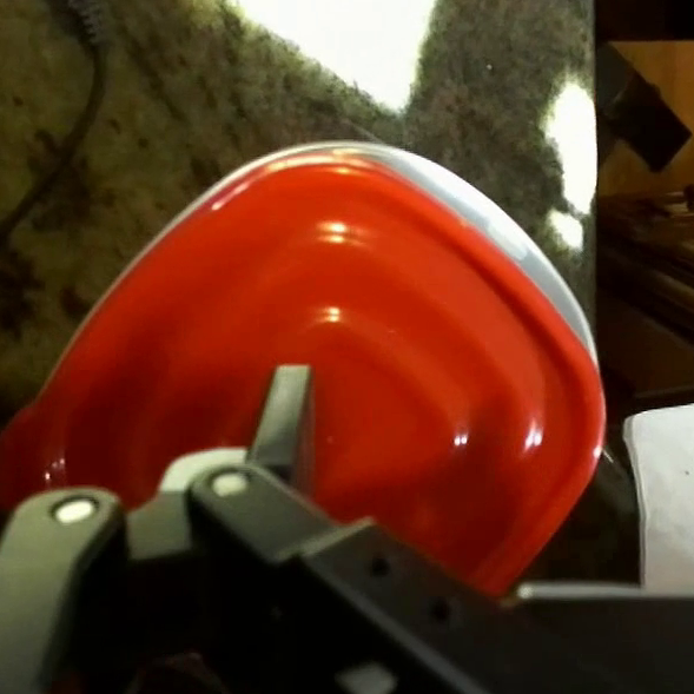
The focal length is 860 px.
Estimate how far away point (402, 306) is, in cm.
25.6
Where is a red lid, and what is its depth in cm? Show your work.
Pixel: (322, 270)
Endpoints: (91, 315), (603, 404)
Size in the image = sqrt((603 - 91)^2 + (404 - 315)^2) = 520 px
Actual size: about 15.5 cm
Distance from the camera = focal length * actual size / size in the image = 860 * 15.5 / 520 = 25.6 cm
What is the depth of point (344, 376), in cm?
25.8
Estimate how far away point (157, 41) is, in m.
0.306
